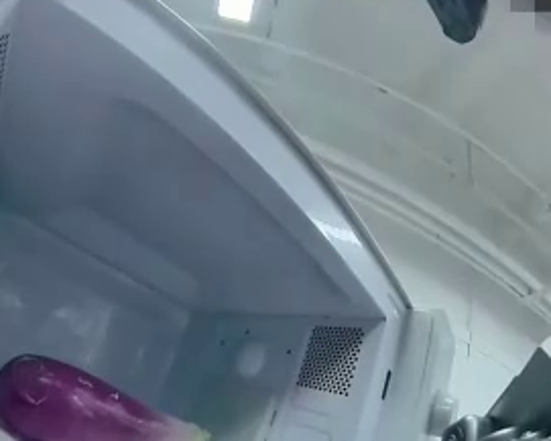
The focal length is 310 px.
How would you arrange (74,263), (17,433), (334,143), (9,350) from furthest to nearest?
1. (334,143)
2. (74,263)
3. (9,350)
4. (17,433)

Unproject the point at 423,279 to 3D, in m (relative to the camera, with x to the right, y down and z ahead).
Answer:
(1.401, 0.473, 2.900)

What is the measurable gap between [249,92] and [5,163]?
17.3 cm

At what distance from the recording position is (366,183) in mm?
2633

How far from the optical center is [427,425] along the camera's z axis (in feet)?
0.69

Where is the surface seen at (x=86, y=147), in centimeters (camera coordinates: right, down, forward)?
(-10.3, -4.9, 16.0)

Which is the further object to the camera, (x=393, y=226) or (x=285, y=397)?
(x=393, y=226)

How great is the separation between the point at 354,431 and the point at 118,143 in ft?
0.76

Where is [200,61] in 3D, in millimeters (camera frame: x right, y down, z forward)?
(-28, -68, 131)

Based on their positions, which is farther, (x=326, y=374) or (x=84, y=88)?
(x=326, y=374)

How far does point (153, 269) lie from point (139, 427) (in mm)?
216

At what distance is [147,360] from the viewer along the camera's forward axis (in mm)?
318

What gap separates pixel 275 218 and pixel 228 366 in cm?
18.5

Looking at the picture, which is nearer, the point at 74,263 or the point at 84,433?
the point at 84,433

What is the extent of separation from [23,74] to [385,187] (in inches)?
106.84

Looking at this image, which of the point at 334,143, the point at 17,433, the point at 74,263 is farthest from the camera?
the point at 334,143

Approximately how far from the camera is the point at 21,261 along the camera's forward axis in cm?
24.6

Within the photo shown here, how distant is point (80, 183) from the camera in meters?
0.20

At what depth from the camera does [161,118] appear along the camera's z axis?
0.13 metres

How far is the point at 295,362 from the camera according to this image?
0.801 ft

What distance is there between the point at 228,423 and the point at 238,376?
1.83 inches

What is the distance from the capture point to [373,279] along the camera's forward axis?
21.4 centimetres

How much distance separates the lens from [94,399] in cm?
10.8
